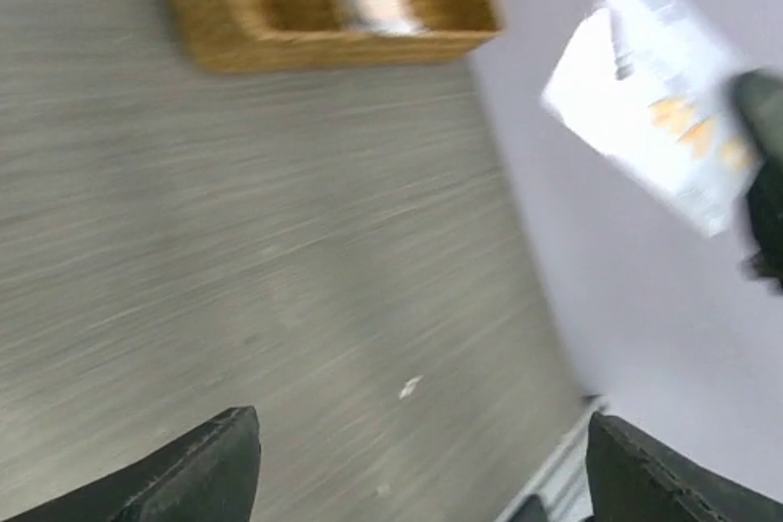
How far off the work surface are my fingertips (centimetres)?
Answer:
about 26.7 cm
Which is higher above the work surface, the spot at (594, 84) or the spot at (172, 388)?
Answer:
the spot at (594, 84)
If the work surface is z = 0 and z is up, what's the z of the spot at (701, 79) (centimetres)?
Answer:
about 30.9 cm
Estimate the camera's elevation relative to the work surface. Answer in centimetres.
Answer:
about 36.1 cm
